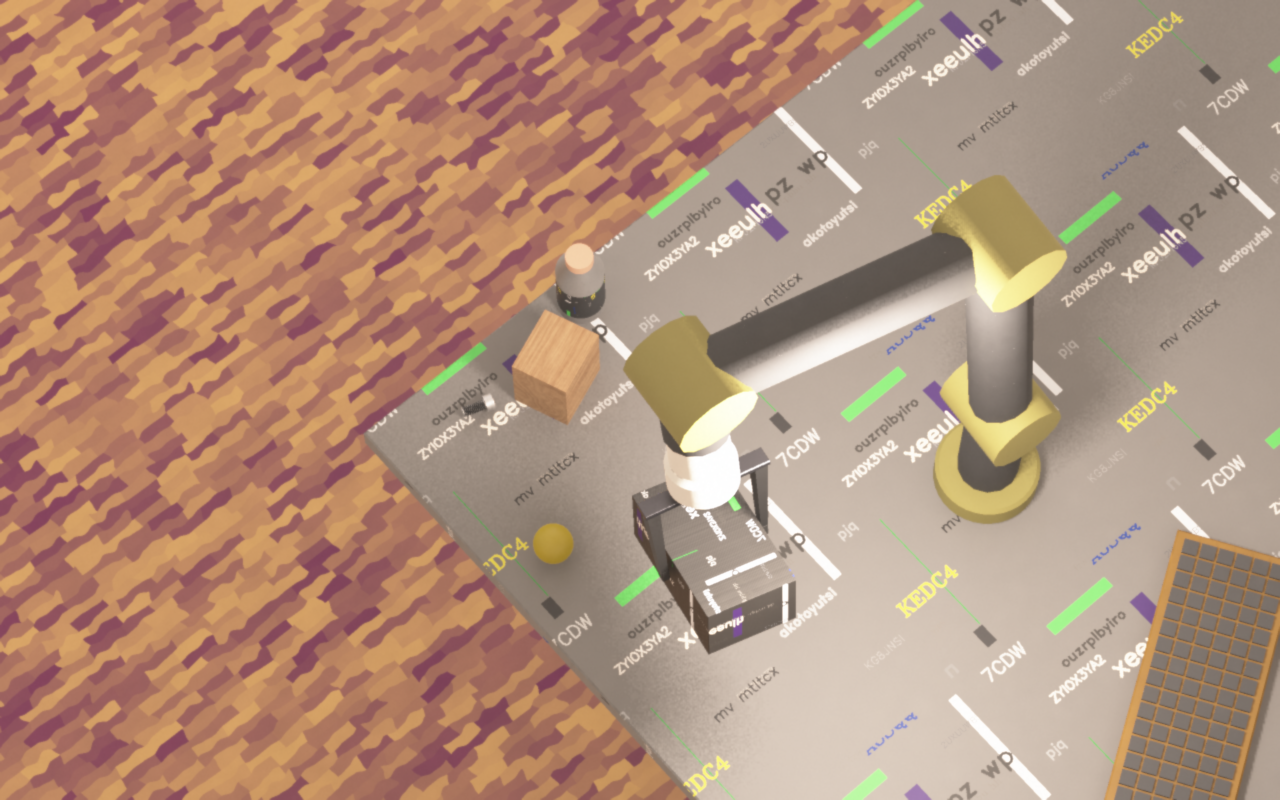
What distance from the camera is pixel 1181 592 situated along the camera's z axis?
13.060ft

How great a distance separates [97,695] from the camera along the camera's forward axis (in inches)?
194.88

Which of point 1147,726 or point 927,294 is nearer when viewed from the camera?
point 927,294

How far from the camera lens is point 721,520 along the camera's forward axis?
3683 millimetres

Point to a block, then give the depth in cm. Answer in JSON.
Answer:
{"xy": [556, 367], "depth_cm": 400.6}

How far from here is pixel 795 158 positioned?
13.787 ft

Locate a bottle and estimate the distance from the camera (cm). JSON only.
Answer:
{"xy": [580, 284], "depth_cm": 404.3}

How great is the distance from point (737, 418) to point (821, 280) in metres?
0.684

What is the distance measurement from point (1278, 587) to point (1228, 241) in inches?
16.22

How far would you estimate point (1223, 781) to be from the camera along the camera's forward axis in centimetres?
389.9

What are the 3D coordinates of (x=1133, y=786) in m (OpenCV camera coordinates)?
(0.507, 0.397, 3.897)

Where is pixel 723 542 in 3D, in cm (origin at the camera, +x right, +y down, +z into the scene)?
(8.1, 13.8, 366.6)

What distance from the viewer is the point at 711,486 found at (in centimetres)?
354.9

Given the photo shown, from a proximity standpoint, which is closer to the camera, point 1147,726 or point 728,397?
point 728,397

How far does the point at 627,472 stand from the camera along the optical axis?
4055mm

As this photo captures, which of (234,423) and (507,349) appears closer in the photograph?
(507,349)

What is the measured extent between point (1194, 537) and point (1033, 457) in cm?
18.9

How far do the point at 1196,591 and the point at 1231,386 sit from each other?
0.247m

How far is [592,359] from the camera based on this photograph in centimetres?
404.5
